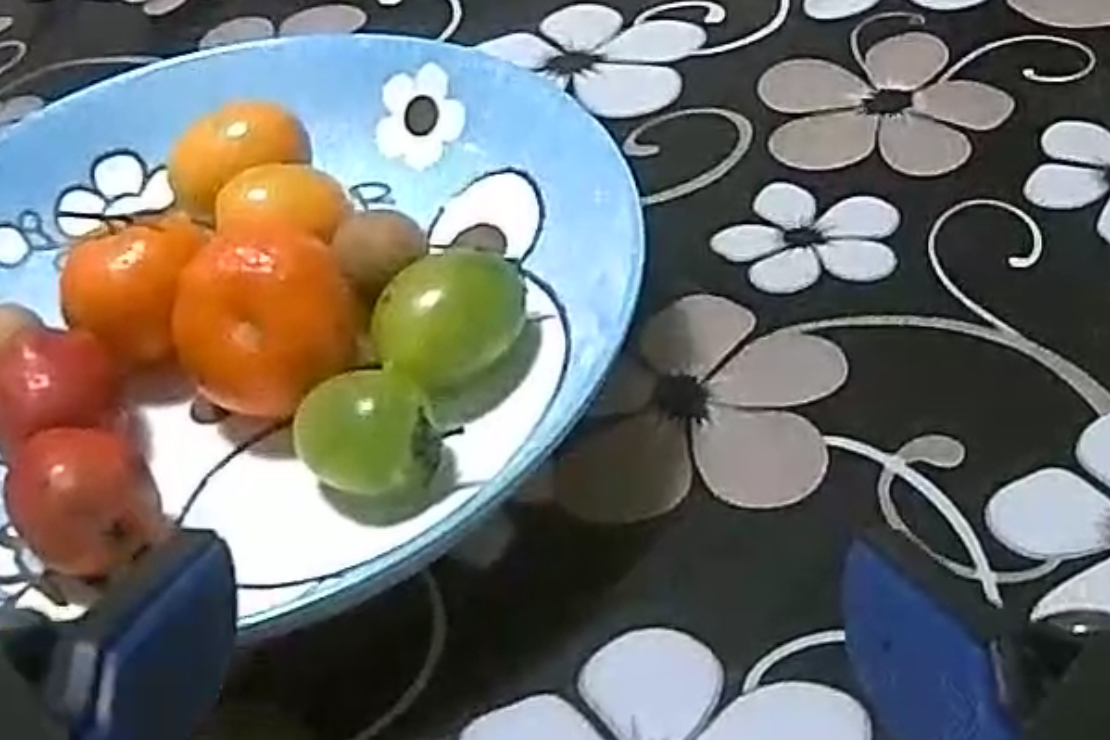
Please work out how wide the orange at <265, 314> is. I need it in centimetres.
That'd be about 4.0 cm.
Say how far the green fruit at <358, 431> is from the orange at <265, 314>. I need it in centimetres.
3.4 cm
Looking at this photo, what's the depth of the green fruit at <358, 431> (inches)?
About 10.5 in from the camera.
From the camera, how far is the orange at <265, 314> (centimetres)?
Roughly 28.2 cm from the viewpoint.
